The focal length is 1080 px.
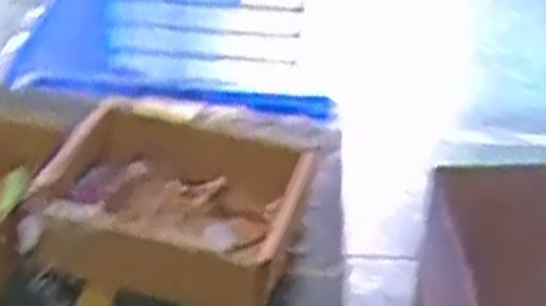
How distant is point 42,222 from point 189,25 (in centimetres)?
165.8

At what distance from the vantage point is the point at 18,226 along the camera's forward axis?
68.0cm

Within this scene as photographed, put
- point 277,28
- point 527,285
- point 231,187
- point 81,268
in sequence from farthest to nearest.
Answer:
point 277,28
point 527,285
point 231,187
point 81,268

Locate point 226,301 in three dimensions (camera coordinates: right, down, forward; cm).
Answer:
(-2.9, 9.2, 67.1)

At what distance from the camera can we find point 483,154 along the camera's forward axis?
2419 mm

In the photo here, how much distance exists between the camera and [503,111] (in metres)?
2.268

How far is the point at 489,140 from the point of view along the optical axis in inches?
93.36

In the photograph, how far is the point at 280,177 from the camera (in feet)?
2.537

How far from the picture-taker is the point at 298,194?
2.229 feet

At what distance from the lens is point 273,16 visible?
86.39 inches

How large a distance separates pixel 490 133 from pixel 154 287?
176.5 centimetres

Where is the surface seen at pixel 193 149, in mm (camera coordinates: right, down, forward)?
(-58, -3, 796)

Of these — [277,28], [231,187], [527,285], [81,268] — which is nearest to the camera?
[81,268]

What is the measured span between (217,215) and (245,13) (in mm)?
1511

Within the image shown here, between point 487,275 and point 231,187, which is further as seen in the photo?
point 487,275

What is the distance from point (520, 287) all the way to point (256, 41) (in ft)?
3.985

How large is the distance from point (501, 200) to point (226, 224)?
0.512m

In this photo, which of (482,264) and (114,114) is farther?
(482,264)

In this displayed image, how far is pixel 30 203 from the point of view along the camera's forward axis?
667 mm

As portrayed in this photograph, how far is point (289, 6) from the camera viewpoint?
83.83 inches

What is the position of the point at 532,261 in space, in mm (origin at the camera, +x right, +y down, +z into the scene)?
(291, 121, 1202)

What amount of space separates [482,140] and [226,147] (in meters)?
1.664

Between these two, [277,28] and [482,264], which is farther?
[277,28]
